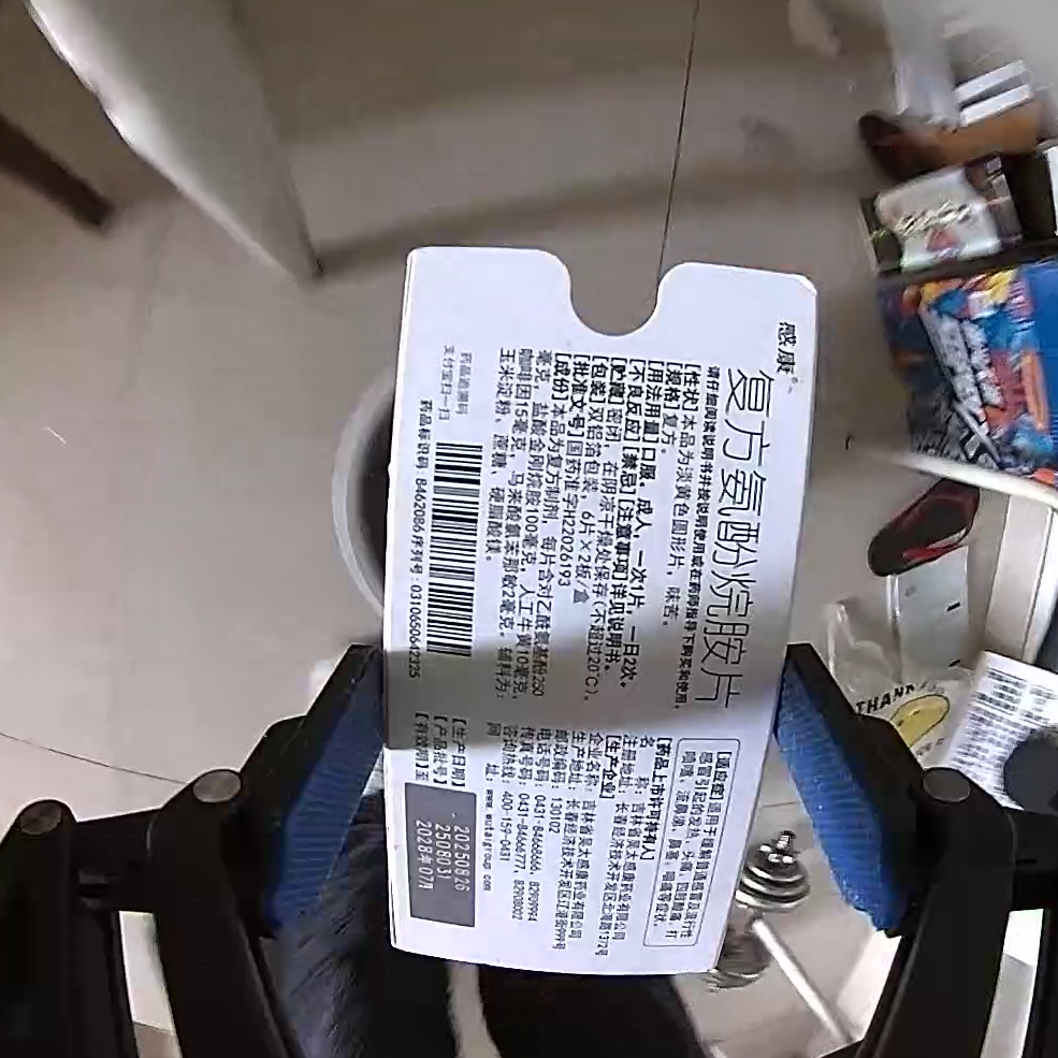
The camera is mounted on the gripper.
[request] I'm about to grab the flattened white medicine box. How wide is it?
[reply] 7.3 centimetres.
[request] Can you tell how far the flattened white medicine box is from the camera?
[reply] 11.1 centimetres.
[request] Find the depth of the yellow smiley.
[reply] 79.7 centimetres.
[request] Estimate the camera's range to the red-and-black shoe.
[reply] 85.6 centimetres.
